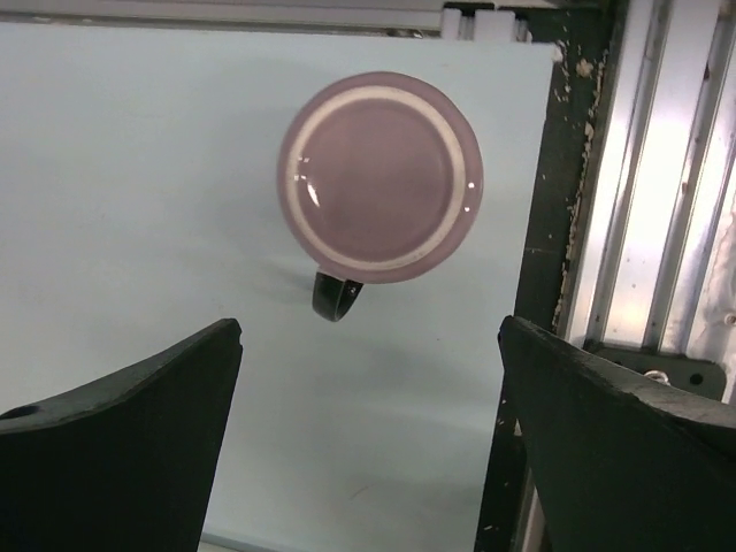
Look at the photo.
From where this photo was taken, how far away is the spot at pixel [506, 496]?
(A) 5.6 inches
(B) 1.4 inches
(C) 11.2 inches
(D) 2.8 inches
C

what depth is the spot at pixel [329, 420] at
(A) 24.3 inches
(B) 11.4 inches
B

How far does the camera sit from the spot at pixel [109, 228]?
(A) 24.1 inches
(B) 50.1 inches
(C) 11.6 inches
C

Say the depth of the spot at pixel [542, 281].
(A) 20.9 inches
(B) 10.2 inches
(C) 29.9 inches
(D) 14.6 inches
B

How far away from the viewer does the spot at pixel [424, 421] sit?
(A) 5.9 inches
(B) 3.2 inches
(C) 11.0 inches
C

